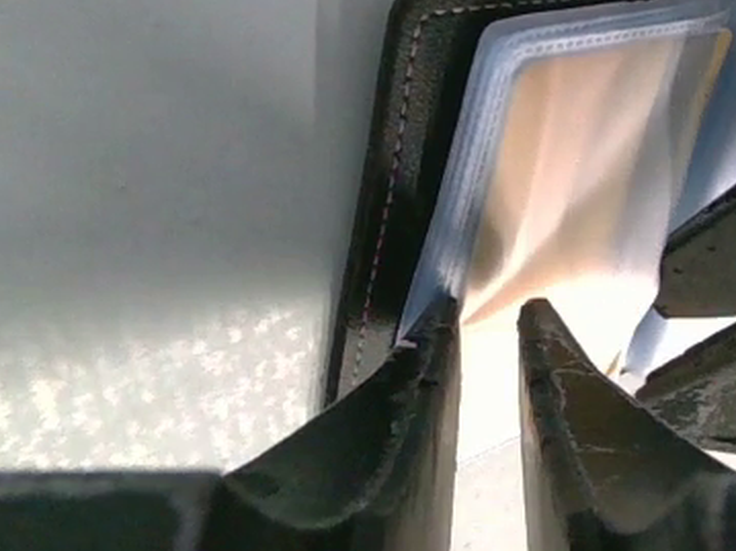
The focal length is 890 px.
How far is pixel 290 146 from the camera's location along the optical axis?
12.2cm

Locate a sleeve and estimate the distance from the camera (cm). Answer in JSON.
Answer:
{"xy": [583, 154], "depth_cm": 14.6}

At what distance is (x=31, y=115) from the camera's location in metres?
0.100

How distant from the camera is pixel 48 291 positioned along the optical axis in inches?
4.49

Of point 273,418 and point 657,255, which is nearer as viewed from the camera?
point 273,418

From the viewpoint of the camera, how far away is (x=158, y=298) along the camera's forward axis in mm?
124

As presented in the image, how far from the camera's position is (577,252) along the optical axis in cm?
16.1

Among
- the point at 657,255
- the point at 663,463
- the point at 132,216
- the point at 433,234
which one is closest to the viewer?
the point at 663,463

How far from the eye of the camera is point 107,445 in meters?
0.134

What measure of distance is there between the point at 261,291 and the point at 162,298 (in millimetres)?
15

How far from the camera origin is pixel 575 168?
14.7 cm

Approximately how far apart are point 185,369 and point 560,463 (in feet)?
0.228

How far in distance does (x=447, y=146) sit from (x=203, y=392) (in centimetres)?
5.2

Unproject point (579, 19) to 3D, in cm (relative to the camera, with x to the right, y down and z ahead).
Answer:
(3.2, -3.9, 12.9)

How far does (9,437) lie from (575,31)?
0.096 meters

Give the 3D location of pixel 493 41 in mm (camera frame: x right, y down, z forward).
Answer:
(18, -33, 123)

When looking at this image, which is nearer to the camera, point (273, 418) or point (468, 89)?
point (468, 89)

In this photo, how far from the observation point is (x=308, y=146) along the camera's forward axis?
12.4cm
